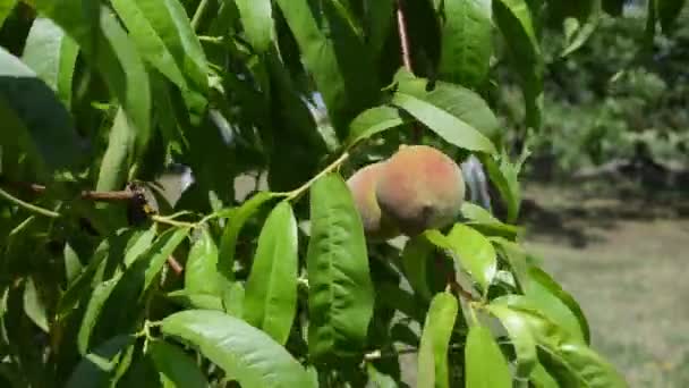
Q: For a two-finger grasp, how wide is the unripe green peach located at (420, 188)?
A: ~5.3 centimeters
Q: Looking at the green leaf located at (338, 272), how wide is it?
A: ~3.4 centimeters
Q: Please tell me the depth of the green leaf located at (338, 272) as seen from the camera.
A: ~88.5 centimeters
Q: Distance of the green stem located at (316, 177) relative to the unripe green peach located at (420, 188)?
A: ~6.2 centimeters
